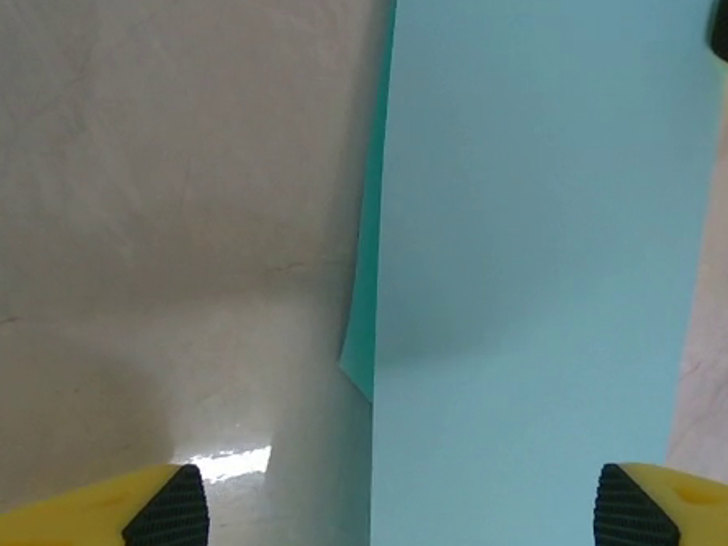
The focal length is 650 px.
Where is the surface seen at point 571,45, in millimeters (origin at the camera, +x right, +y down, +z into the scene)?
(40, -44, 121)

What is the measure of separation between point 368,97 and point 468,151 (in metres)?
0.023

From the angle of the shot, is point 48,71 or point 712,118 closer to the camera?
point 48,71

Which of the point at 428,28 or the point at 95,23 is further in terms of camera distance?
the point at 428,28

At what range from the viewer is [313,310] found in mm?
108

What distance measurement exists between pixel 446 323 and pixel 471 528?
51 millimetres

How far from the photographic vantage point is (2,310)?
0.085 metres

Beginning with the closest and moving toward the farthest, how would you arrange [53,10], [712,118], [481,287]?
[53,10]
[481,287]
[712,118]

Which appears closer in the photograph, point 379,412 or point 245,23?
point 245,23

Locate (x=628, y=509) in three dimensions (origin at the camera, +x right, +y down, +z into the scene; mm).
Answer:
(34, 30, 81)

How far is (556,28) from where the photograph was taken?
118 mm

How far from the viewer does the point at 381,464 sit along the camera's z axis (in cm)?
12.4

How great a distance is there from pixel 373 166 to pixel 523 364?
0.058 metres

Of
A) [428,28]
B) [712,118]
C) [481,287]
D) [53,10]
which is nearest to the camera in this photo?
[53,10]

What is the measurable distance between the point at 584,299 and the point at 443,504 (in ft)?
0.176

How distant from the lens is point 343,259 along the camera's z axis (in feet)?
0.355

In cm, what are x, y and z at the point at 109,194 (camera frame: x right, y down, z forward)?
(-3.4, -1.1, 8.8)

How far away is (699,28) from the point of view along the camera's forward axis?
0.138 metres

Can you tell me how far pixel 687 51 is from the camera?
13.8 cm

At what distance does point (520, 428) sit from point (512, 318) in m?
0.027

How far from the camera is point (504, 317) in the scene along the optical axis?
0.131 metres

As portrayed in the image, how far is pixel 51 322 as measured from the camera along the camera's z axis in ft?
0.291

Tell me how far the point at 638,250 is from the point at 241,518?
0.103 meters
